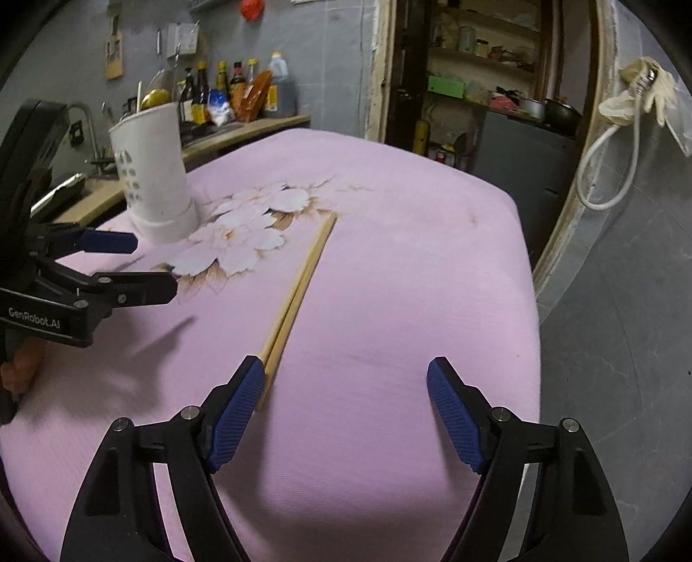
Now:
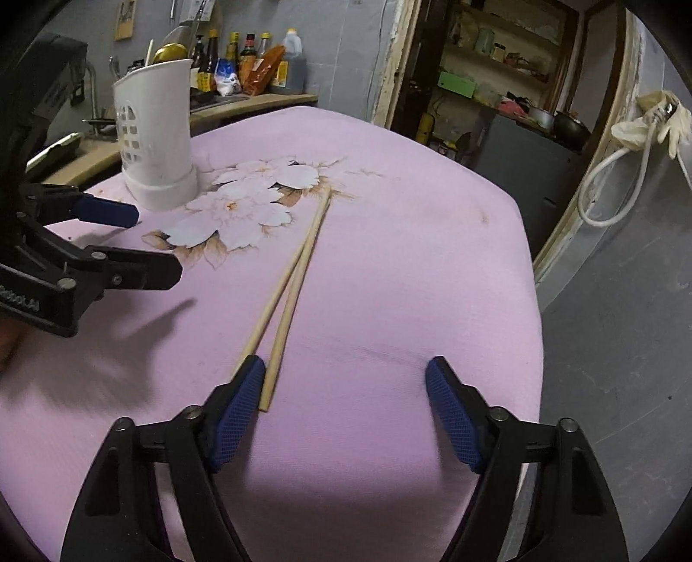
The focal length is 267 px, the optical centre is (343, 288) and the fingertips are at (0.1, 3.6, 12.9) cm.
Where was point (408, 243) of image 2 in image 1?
[398, 252]
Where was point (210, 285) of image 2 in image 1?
[212, 307]
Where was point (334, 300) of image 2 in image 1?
[328, 311]
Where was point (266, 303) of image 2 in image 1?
[264, 319]
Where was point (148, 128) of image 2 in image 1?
[146, 170]
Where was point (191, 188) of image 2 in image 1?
[191, 221]
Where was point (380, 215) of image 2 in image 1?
[369, 228]
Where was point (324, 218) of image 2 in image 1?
[316, 236]
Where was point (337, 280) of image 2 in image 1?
[330, 294]
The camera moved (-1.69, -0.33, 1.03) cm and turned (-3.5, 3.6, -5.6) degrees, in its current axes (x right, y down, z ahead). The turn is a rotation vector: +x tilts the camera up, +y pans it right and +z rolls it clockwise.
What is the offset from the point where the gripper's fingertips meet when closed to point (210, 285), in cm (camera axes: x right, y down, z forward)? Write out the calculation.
Match in image 1: (212, 307)
Lens distortion: small
Corrected for the turn = (212, 307) rotated by (3.5, -3.6, 5.6) degrees = (190, 277)
Shift in x = 190 - 210 = -20 px
Pixels from centre = 190 - 343 = -153 px
Depth = (focal length * move right - pixels from centre * move ahead) / shift = (267 * (-1.69) - (-153) * 1.03) / (-20) = (-451.23 - (-157.59)) / (-20) = -293.64 / (-20) = 14.7 cm
Right of the camera: about -8.0 cm
Down from the camera: about -0.2 cm
Offset = (right, down, depth) - fingertips = (-8.0, -0.2, 14.7) - (0.1, 3.6, 12.9) = (-8.1, -3.8, 1.8) cm
Would closing now pinch that exact spot? no
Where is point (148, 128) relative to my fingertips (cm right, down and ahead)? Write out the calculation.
Match in image 1: (146, 170)
Lens distortion: too large to triangulate
Estimated depth: about 13.9 cm
Right of the camera: about -15.4 cm
Down from the camera: about -12.7 cm
Offset = (right, down, depth) - fingertips = (-15.4, -12.7, 13.9) - (0.1, 3.6, 12.9) = (-15.5, -16.3, 1.0) cm
Would closing now pinch that exact spot? no
